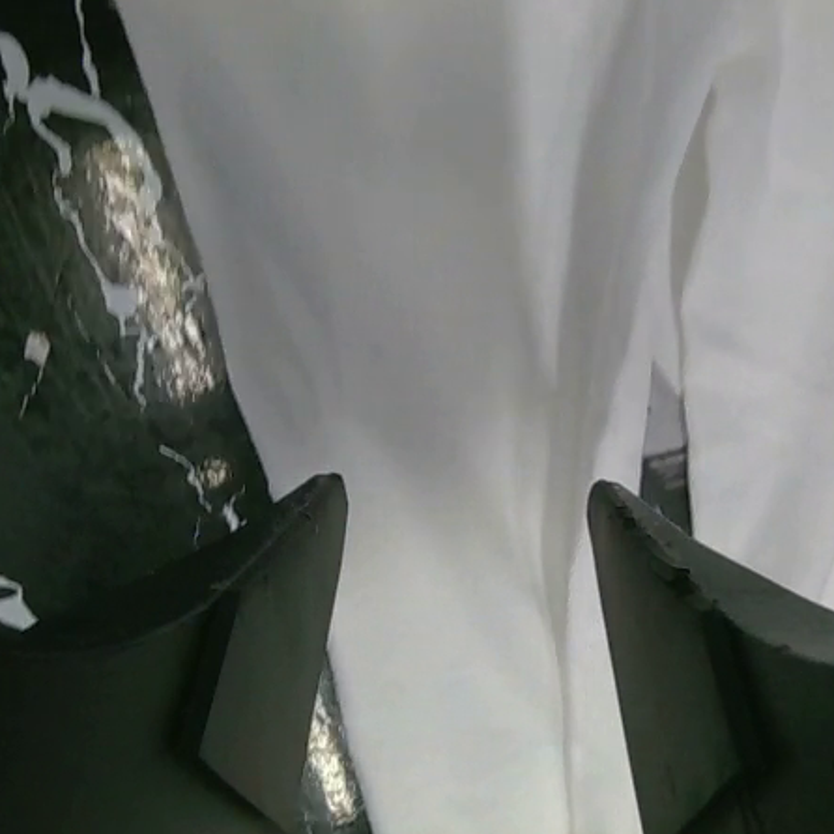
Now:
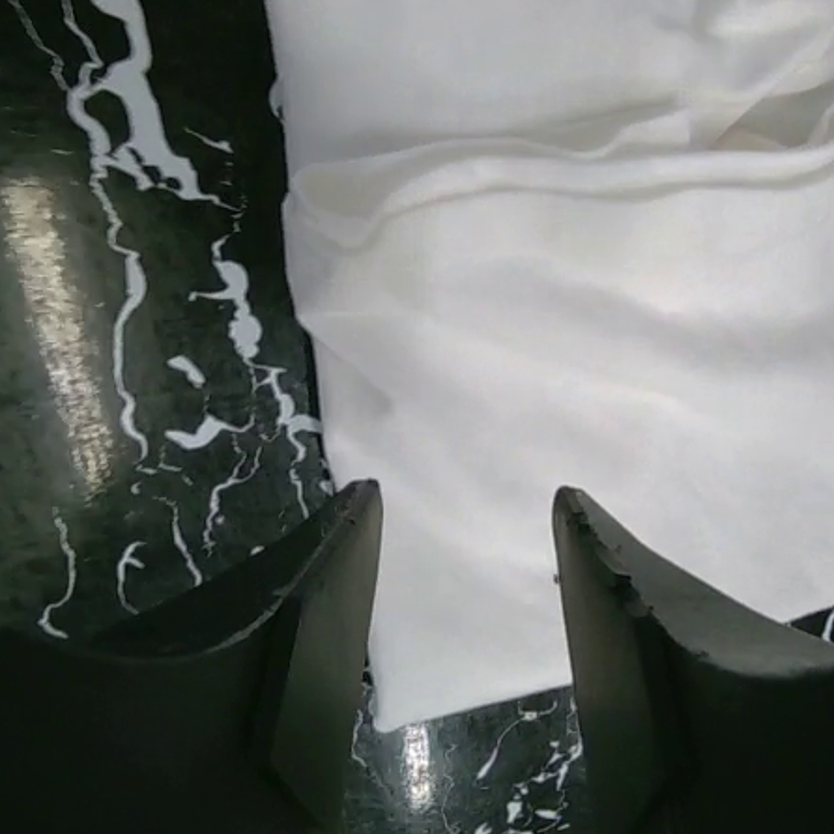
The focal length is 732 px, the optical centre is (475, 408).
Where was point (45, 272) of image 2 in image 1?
out of view
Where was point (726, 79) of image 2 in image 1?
out of view
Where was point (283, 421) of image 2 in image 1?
[16, 93]
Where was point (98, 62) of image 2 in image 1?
out of view
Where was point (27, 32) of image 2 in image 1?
out of view
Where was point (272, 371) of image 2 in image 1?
out of view
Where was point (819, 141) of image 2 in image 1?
out of view
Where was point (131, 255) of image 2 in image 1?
out of view
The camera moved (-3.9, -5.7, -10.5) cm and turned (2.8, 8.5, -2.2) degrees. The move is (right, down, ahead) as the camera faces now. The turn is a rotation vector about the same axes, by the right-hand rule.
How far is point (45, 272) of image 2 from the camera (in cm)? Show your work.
Match in image 1: out of view, so can't triangulate
Depth by eye ~ 18.6 cm
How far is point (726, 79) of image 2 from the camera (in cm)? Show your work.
Match in image 1: out of view, so can't triangulate
Depth by eye ~ 19.7 cm
